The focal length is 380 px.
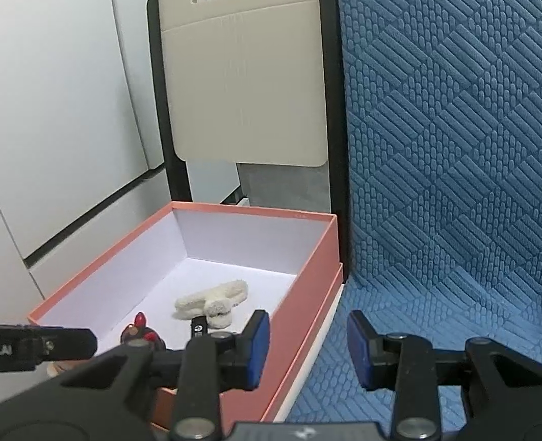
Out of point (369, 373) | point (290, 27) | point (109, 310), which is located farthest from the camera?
point (109, 310)

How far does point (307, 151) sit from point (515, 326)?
0.391 meters

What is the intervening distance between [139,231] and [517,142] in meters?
0.581

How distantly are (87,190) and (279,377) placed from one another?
0.524m

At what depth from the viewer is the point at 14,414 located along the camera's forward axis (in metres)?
0.052

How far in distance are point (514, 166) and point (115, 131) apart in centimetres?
71.8

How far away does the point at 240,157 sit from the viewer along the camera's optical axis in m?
0.613

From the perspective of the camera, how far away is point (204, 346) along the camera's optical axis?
89 mm

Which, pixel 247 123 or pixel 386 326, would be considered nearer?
pixel 386 326

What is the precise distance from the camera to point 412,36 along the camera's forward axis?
0.415 meters

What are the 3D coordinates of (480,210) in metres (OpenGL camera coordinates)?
(0.285, 0.015, -0.463)

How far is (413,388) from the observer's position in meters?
0.067

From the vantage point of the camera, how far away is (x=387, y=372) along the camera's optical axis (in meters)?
0.093

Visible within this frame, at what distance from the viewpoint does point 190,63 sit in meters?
0.586

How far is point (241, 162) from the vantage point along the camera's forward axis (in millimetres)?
614

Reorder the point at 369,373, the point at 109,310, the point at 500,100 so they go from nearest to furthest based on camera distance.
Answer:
the point at 369,373 < the point at 500,100 < the point at 109,310

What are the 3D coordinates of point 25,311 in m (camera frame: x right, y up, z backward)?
(-0.439, -0.157, -0.559)

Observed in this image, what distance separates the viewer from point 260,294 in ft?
1.969

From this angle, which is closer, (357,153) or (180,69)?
(357,153)

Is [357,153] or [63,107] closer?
[357,153]

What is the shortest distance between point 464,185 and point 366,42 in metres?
0.228

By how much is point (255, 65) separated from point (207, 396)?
0.534 m

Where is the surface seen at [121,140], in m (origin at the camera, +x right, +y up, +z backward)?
(-0.317, 0.167, -0.745)
